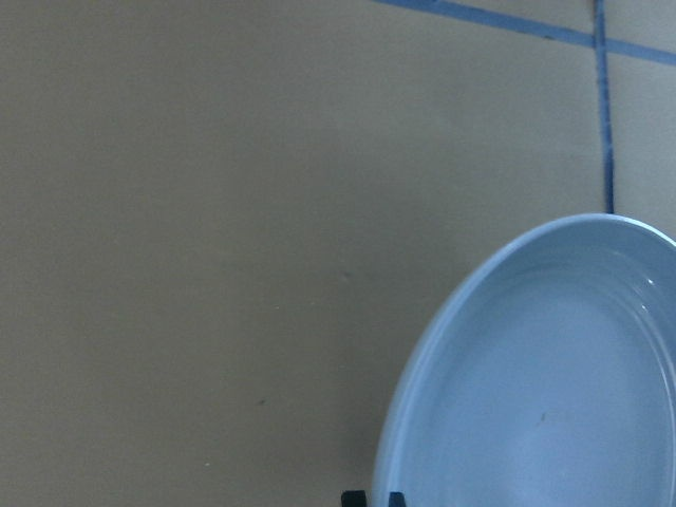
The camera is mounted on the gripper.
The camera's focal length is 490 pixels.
Depth check: which is nearer the camera, the spot at pixel 284,237 or the spot at pixel 601,289?
A. the spot at pixel 284,237
B. the spot at pixel 601,289
=> B
the depth at the spot at pixel 642,465?
A. 482 mm
B. 228 mm
C. 51 mm
D. 108 mm
=> B
Can you tell me whether the spot at pixel 296,170 or the spot at pixel 613,226 is closer to the camera?
A. the spot at pixel 613,226
B. the spot at pixel 296,170
=> A
What's the camera depth reading for the spot at pixel 71,431?
A. 233 mm
B. 448 mm
=> A
What's the z-distance of the spot at pixel 281,333 from the camera?
A. 531 mm
B. 279 mm
=> B
